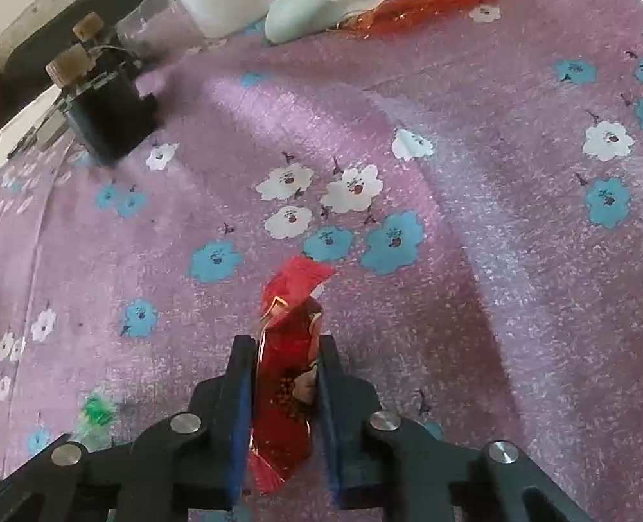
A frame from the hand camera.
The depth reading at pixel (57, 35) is 43.9 in.
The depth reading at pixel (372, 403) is 3.6 in.
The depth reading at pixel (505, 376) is 4.2 in.
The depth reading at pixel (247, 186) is 7.5 in.
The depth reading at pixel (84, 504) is 2.2 in.
